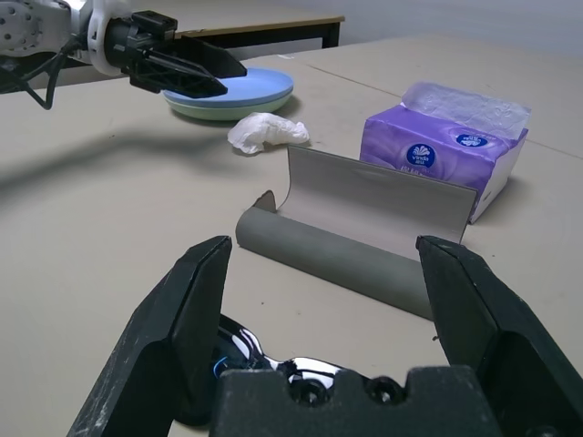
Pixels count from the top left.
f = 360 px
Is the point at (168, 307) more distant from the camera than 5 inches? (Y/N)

N

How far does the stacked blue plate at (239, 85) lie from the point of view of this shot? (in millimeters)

599 millimeters

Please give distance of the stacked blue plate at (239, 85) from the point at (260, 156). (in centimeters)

24.8 centimeters

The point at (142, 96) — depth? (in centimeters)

57.3 centimeters

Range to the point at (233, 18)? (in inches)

52.4 inches

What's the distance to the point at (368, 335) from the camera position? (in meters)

0.219 meters

